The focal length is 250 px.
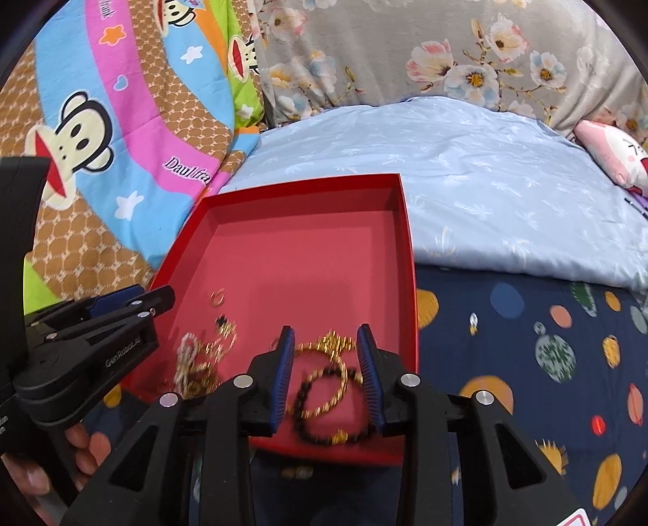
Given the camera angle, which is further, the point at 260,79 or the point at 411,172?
the point at 260,79

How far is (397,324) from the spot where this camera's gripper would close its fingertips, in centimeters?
8.2

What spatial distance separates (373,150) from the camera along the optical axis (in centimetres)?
45.3

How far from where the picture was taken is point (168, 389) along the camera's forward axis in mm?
184

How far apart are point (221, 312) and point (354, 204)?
0.179 m

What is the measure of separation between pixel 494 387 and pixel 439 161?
377mm

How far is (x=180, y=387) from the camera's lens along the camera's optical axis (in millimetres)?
180

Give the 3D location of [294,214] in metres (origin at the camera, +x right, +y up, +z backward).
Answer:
(-0.036, 0.068, -0.288)

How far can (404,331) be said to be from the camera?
0.177m

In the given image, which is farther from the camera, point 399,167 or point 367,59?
point 367,59

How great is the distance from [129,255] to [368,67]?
930 millimetres

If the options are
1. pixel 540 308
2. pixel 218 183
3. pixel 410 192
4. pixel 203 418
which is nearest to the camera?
pixel 203 418

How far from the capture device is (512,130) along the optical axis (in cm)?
53.5

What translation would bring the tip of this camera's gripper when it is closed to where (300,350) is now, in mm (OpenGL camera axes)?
(-21, -25, -61)

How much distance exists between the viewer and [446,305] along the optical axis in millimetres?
212

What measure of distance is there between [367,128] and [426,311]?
0.601 m

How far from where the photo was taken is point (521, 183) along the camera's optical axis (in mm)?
306

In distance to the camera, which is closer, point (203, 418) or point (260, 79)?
point (203, 418)

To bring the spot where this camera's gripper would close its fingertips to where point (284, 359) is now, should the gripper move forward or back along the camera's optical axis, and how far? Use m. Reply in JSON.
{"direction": "back", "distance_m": 0.036}

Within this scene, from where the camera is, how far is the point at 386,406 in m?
0.068

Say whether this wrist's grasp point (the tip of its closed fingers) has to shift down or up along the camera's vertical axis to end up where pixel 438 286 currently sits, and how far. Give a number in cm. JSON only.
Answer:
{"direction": "up", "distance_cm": 2.3}

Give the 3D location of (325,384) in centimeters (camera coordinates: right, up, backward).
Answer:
(0.0, -8.2, -17.1)

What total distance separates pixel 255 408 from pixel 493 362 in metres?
0.185

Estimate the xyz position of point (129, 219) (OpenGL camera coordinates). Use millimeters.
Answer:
(-316, 84, -308)

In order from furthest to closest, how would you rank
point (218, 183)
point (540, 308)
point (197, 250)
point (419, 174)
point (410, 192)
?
1. point (218, 183)
2. point (419, 174)
3. point (410, 192)
4. point (197, 250)
5. point (540, 308)

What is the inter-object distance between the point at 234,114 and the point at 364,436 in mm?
685

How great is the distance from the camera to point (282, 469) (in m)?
0.130
